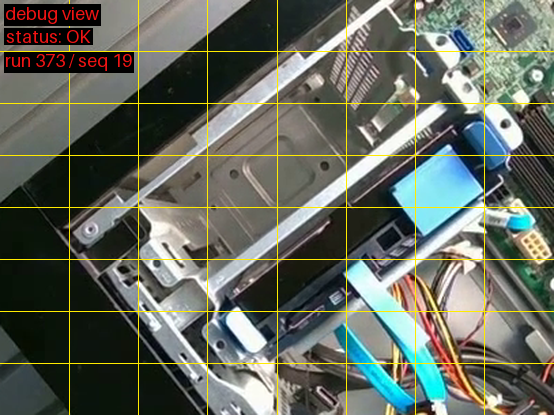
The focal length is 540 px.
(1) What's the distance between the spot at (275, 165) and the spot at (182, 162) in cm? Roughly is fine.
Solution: 17 centimetres
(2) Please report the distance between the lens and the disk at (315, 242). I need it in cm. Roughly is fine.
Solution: 19 centimetres
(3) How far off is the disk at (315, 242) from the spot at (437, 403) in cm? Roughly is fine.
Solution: 7 centimetres
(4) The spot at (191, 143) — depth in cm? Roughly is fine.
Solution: 18 centimetres
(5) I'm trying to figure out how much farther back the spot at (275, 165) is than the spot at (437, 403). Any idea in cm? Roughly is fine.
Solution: 17 centimetres
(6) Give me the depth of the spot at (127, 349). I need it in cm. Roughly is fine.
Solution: 17 centimetres
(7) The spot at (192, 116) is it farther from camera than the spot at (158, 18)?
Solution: Nope
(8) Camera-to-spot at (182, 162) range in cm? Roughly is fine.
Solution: 18 centimetres
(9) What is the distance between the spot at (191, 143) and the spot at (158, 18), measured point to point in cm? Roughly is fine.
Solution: 21 centimetres
